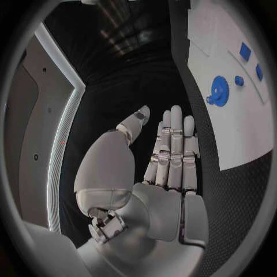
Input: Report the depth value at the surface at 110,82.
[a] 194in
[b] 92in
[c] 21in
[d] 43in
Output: d
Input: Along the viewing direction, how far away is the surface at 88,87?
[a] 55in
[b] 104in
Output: a
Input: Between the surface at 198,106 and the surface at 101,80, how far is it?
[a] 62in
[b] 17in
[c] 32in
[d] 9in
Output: a
